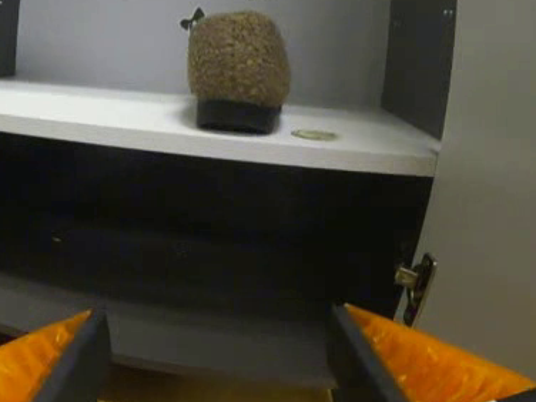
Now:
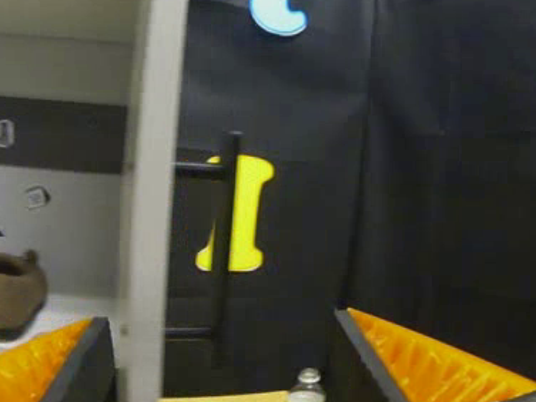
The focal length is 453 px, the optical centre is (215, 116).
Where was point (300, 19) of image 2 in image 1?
out of view
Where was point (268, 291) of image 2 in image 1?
hidden
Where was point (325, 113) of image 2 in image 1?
out of view
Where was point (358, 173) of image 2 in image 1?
out of view
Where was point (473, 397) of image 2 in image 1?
on the gripper
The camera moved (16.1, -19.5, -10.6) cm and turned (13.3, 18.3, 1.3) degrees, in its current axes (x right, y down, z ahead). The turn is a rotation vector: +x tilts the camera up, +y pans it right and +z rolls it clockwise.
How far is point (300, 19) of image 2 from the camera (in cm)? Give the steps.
In image 1: out of view, so can't triangulate
Depth: about 120.4 cm
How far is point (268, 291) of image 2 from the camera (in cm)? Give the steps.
In image 1: hidden, so can't triangulate
Depth: about 110.9 cm
